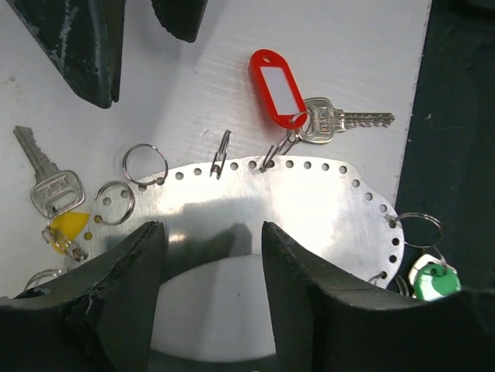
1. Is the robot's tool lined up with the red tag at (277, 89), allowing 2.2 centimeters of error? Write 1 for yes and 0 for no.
0
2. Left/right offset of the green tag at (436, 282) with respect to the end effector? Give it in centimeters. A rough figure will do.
12 to the right
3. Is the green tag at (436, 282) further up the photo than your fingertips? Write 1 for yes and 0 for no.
0
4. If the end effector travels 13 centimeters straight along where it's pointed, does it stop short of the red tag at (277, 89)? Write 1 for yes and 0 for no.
0
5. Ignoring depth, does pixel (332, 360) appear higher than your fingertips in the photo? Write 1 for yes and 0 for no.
0
